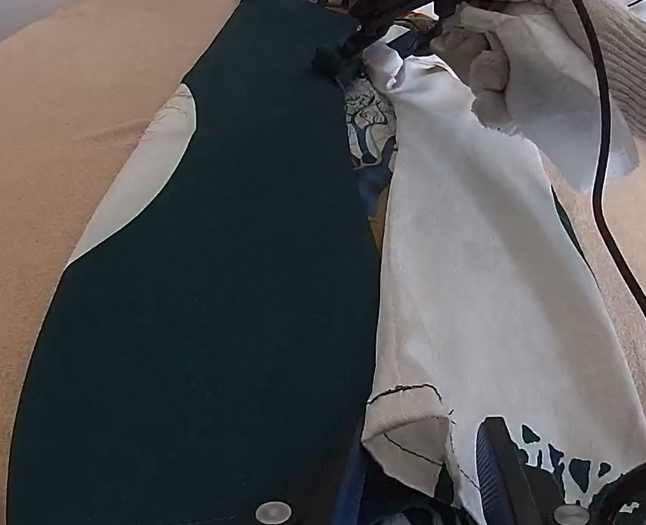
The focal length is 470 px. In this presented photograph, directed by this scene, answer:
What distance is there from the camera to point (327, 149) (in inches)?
9.46

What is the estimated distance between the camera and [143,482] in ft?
0.360

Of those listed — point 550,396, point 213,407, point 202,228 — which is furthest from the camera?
point 202,228

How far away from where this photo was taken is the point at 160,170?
204 millimetres

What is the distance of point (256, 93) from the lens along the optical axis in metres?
0.277

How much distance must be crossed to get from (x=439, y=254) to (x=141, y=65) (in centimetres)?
25.6

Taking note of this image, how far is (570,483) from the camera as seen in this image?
12.9 cm

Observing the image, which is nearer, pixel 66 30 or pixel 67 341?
pixel 67 341

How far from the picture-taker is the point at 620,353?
0.541ft

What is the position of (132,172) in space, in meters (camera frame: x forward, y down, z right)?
(0.200, -0.042, -0.089)

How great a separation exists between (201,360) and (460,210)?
14.4 centimetres

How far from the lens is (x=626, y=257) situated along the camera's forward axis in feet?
0.806

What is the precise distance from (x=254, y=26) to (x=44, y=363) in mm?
349

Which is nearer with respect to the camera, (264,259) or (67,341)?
(67,341)

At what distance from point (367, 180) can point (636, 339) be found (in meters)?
0.161

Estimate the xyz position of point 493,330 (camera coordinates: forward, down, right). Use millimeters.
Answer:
(172, 26, 67)

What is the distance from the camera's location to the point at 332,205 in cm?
20.8

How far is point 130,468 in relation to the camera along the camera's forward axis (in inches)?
4.41

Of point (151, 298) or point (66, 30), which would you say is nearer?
point (151, 298)

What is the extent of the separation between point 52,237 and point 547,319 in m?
0.212

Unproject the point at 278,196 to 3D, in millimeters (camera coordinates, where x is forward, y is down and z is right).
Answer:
(205, -29, -20)

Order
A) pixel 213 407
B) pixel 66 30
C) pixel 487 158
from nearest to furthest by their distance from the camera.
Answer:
pixel 213 407
pixel 487 158
pixel 66 30

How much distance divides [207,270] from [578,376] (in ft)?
0.492
